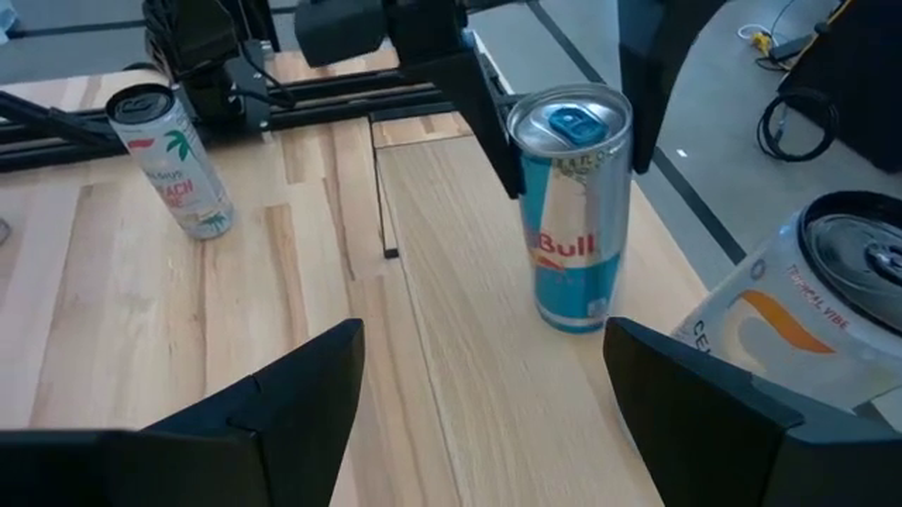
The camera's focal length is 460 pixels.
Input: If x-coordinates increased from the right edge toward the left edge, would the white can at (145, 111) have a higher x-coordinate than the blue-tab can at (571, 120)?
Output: yes
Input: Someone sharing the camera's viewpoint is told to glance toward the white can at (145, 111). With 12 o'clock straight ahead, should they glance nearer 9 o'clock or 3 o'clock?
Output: 9 o'clock
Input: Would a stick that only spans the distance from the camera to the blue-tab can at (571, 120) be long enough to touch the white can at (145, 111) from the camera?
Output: no
